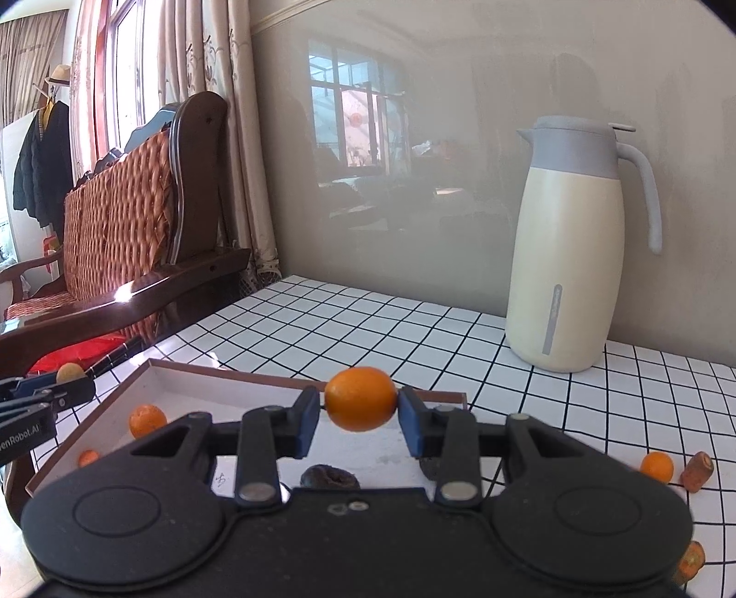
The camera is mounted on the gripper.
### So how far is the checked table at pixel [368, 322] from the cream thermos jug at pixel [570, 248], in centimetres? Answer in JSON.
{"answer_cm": 28.5}

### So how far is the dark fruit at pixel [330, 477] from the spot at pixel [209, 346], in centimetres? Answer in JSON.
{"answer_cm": 30.4}

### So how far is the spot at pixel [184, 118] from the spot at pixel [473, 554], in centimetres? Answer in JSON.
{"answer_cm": 70.3}

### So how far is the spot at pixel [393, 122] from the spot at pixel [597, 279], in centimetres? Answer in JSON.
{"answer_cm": 37.3}

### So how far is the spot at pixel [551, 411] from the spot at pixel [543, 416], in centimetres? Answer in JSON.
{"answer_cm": 1.3}

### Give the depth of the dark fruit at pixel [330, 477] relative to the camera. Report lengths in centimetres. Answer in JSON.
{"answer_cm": 21.8}

